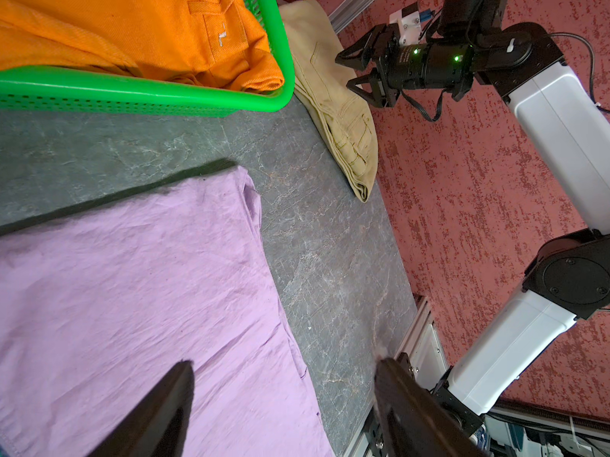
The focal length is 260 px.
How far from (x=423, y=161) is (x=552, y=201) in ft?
0.81

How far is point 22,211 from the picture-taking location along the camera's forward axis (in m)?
0.18

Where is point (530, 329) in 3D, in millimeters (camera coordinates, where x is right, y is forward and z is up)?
(287, 352, -121)

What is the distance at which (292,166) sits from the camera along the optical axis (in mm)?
431

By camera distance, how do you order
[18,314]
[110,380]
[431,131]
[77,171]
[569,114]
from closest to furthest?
[18,314] < [110,380] < [77,171] < [569,114] < [431,131]

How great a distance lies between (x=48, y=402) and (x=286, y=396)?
228 mm

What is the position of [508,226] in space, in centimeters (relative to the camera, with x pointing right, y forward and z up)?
(44.0, 59.6, 0.5)

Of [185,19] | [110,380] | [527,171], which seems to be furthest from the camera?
[527,171]

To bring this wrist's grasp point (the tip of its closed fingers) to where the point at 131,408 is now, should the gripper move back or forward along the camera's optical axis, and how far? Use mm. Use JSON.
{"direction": "forward", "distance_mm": 101}

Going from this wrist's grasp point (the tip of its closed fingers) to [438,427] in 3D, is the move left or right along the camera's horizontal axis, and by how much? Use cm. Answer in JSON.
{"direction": "right", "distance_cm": 4.0}

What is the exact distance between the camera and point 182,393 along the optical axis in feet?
0.27

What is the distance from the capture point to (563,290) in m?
0.32

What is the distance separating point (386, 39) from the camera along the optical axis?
410 millimetres

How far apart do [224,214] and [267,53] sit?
0.18m

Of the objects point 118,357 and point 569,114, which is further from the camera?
point 569,114

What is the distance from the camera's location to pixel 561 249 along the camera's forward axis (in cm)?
33.8

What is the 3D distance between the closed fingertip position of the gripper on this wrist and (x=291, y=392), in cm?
26.6

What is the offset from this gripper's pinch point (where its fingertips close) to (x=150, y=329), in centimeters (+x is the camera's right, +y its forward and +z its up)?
(-13.1, 12.3, -3.4)

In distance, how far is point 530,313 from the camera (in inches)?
13.72

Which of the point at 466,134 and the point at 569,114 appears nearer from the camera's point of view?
the point at 569,114

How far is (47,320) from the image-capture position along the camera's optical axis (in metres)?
0.17

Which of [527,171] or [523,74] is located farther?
[527,171]

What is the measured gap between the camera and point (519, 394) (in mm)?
684

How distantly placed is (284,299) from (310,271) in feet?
0.23

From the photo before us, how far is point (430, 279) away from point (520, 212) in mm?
248

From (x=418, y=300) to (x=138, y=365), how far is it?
2.347ft

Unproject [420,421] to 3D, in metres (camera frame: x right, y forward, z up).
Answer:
(0.030, 0.069, -0.047)
